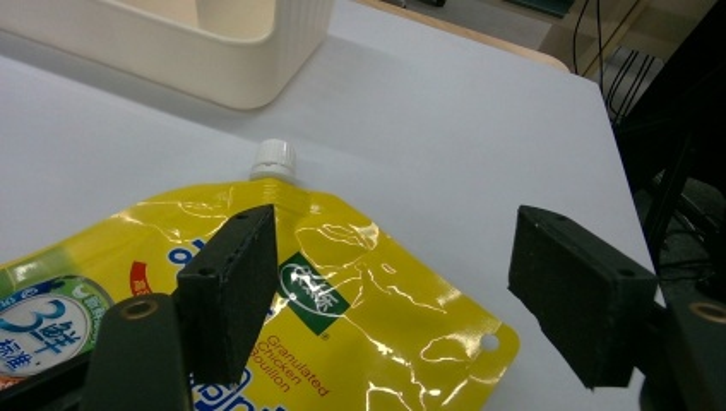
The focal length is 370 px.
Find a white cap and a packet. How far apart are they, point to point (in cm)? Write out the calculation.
White cap: pixel (273, 165), depth ≈ 17.2 cm
Packet: pixel (374, 334), depth ≈ 14.6 cm
Difference across the image ≈ 8.3 cm
Depth difference = 17.2 - 14.6 = 2.6 cm
Total distance = √(difference across the image² + depth difference²) = √(8.3² + 2.6²) = 8.7 cm
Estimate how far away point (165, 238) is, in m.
0.152
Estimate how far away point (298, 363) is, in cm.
13.4
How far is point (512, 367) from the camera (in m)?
0.155
